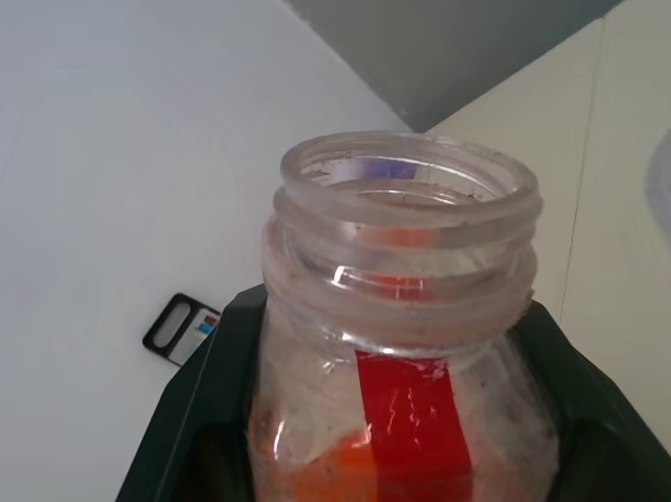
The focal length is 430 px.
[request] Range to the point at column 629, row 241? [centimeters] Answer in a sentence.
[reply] The point at column 629, row 241 is at a depth of 29 cm.
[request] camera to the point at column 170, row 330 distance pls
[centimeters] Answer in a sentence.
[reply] The distance between the camera and the point at column 170, row 330 comes out to 53 cm.
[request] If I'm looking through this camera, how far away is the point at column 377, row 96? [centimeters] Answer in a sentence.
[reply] The picture puts the point at column 377, row 96 at a depth of 88 cm.
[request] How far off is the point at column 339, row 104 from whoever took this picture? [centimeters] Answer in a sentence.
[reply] From the viewpoint of this photo, the point at column 339, row 104 is 82 cm away.
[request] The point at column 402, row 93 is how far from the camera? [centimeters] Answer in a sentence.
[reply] The point at column 402, row 93 sits 86 cm from the camera.
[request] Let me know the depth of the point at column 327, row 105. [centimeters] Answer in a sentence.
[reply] The estimated depth of the point at column 327, row 105 from the camera is 80 cm.
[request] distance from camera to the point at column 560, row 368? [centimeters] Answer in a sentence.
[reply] The depth of the point at column 560, row 368 is 7 cm.
